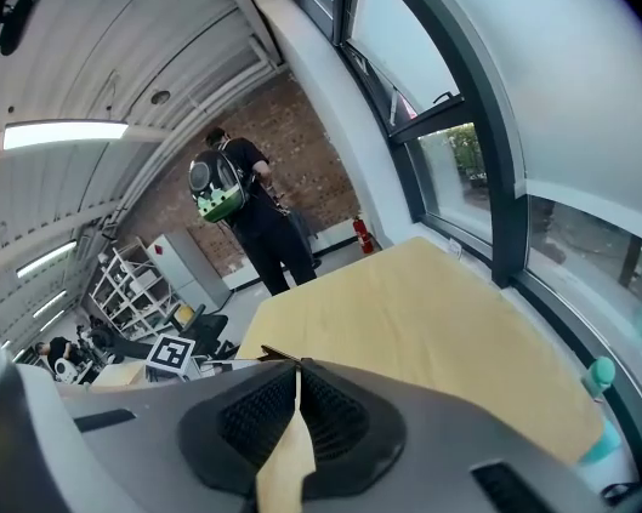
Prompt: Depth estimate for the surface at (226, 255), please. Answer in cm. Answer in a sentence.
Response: The camera is 287 cm from the surface at (226, 255).

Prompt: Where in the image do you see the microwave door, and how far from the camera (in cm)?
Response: I don't see any microwave door in this image.

